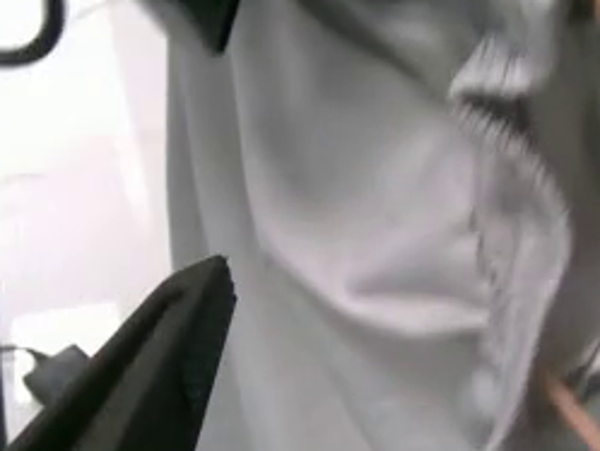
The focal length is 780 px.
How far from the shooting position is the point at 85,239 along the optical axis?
1.539 meters

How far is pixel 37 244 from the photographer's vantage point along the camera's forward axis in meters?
1.530

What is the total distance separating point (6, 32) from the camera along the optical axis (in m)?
1.932

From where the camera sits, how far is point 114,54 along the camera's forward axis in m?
1.890

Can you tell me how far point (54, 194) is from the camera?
5.282 feet

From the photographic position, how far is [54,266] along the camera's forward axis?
4.912ft

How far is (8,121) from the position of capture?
1.735m

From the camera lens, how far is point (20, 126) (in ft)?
5.660
